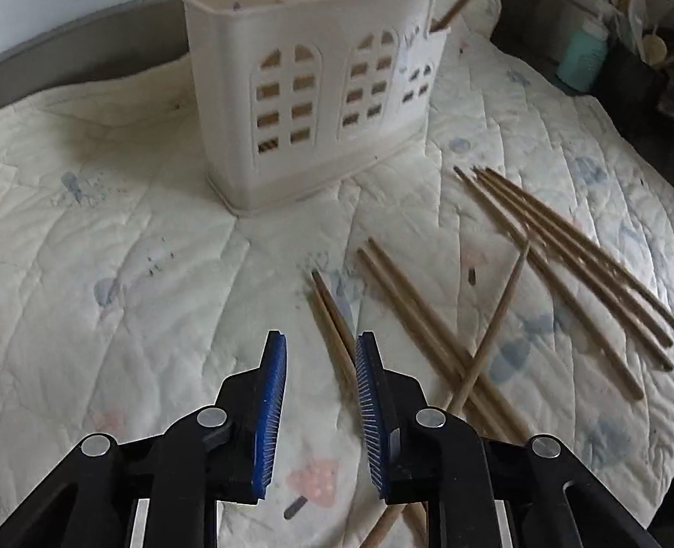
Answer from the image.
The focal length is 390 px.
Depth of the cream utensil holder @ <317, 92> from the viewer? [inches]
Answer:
8.2
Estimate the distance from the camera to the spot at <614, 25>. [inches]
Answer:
15.1
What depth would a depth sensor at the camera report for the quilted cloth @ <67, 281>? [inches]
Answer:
8.4
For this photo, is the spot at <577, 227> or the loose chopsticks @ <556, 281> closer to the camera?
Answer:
loose chopsticks @ <556, 281>
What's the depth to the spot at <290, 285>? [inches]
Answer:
9.2
